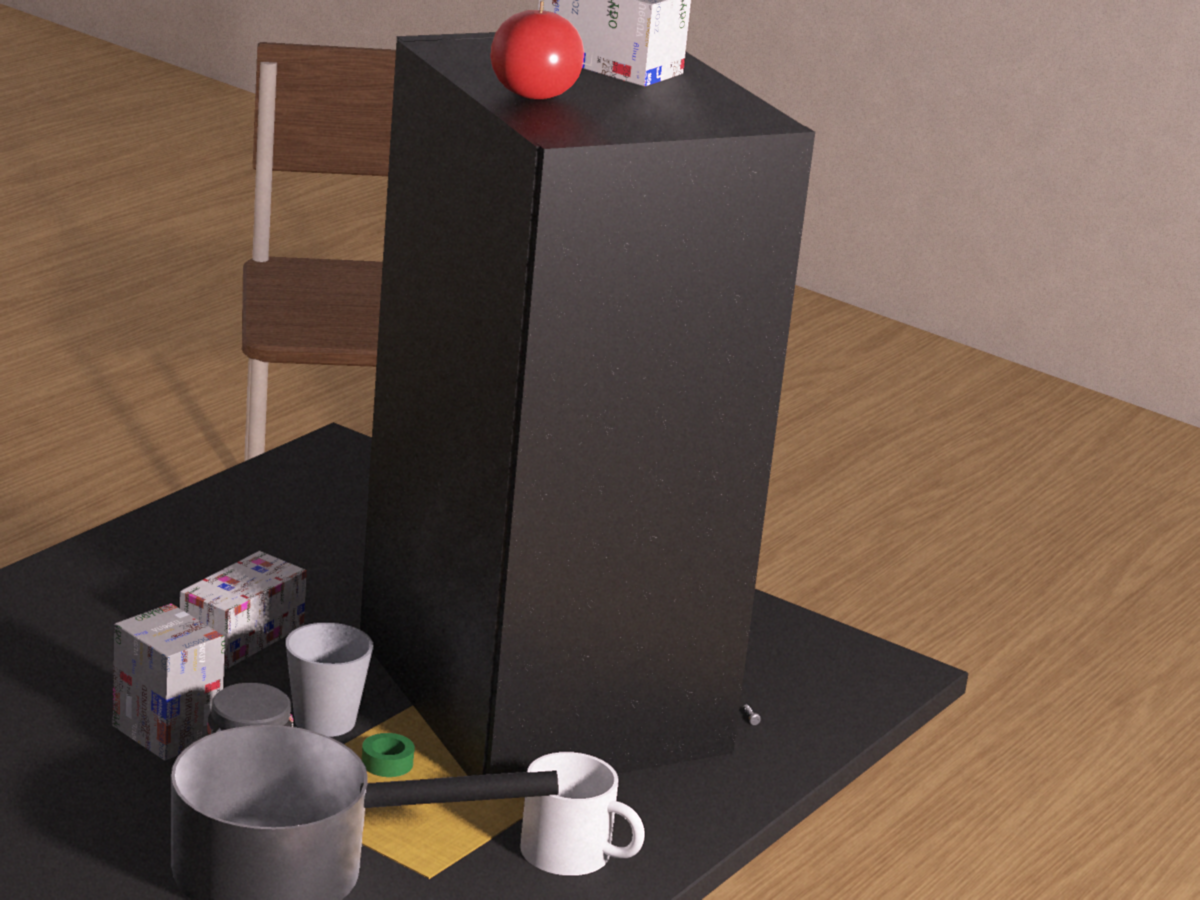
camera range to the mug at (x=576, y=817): 2.3 meters
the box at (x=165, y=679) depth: 2.4 meters
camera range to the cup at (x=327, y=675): 2.5 meters
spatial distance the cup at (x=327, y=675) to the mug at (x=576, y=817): 0.3 meters
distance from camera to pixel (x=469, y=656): 2.5 meters
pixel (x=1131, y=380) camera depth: 5.6 meters
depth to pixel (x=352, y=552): 2.9 meters
